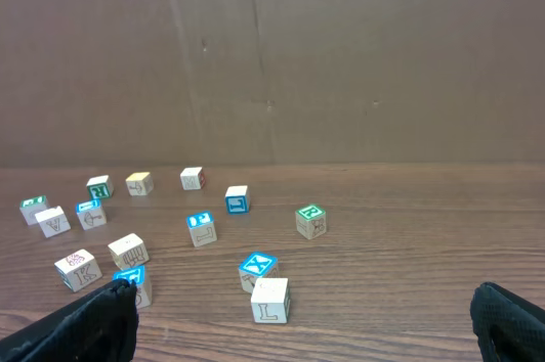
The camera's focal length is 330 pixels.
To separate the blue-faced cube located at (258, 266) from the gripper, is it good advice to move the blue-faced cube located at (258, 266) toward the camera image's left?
yes

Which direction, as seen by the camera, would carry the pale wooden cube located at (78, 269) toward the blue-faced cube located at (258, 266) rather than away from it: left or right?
right

